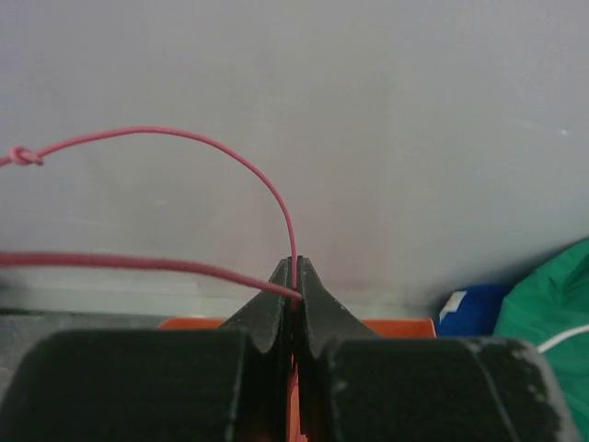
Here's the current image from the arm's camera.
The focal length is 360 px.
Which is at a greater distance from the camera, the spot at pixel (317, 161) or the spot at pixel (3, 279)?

spot at pixel (3, 279)

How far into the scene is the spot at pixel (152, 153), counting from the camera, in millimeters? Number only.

218

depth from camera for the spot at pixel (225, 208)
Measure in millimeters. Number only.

256

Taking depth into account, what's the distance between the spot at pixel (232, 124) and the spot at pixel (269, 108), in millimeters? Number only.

24

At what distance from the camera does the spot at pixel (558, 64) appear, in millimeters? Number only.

179

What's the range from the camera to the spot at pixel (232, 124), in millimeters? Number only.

204

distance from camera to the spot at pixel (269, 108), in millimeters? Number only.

196

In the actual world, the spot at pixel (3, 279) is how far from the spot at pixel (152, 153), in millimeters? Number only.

216

